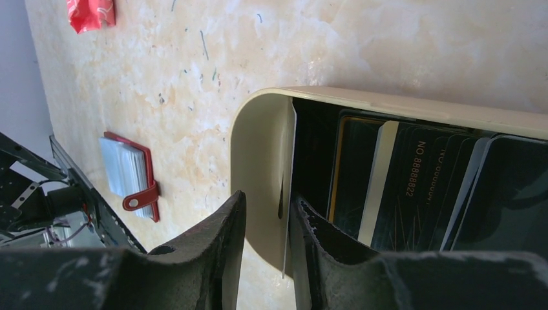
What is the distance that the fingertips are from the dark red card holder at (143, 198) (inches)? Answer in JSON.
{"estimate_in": 9.6}

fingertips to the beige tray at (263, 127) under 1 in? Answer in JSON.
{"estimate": false}

